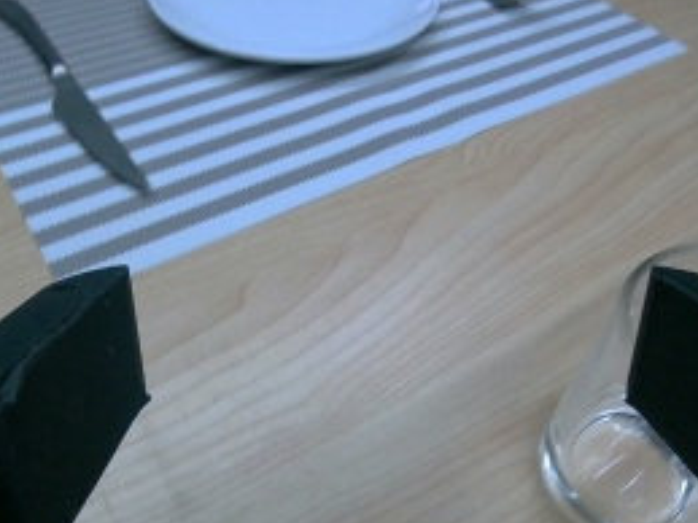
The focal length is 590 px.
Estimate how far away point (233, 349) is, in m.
0.241
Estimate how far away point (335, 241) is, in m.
0.282
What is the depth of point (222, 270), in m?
0.266
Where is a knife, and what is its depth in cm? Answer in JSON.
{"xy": [74, 106], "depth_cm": 32.9}
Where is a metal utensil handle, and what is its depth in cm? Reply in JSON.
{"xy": [33, 39], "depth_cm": 36.6}
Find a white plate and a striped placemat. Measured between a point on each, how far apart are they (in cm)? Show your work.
White plate: pixel (268, 25), depth ≈ 39.1 cm
Striped placemat: pixel (251, 136), depth ≈ 32.6 cm
Gap across the image ≈ 9.4 cm
Depth gap = 39.1 - 32.6 = 6.5 cm
Total distance = sqrt(gap across the image^2 + depth gap^2) = sqrt(9.4^2 + 6.5^2) = 11.4 cm
